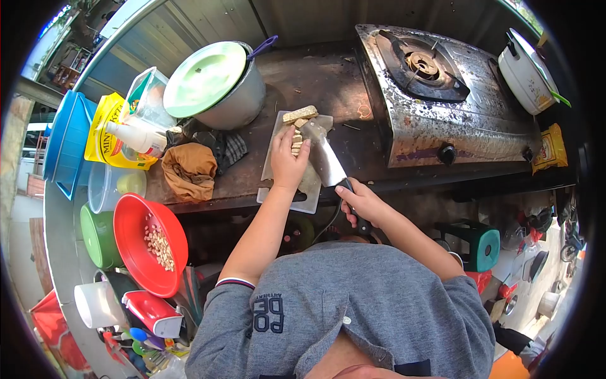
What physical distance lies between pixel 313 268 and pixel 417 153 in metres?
0.298

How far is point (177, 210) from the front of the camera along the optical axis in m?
0.517

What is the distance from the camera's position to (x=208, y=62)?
378 millimetres

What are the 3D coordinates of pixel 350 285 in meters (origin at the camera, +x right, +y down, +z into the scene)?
(0.070, 0.118, 0.223)

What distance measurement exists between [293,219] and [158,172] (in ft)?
2.296

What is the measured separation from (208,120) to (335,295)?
0.462 metres

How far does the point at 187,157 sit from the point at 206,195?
10.8 centimetres

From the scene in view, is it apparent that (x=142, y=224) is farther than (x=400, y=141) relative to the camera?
Yes

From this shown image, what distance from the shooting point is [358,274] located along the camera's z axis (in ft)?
0.756

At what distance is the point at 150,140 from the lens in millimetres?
423

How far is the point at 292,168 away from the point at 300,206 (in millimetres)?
99

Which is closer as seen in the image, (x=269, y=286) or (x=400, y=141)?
(x=269, y=286)

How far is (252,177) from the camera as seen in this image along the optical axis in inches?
18.27

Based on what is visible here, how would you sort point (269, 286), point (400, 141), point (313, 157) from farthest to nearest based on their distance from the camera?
point (313, 157)
point (400, 141)
point (269, 286)

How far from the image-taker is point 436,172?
384mm

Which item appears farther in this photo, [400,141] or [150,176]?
[150,176]

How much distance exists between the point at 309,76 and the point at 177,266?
61.5 centimetres

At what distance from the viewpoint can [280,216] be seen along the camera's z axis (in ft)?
1.213

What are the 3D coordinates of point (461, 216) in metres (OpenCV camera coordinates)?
(1.362, 0.185, 1.155)

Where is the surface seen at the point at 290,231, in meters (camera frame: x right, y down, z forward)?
(-0.024, 0.206, 1.033)

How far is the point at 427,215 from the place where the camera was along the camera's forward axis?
1.172 meters

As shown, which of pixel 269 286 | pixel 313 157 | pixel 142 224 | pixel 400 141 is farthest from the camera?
pixel 142 224

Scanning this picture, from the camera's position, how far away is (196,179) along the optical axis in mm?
451
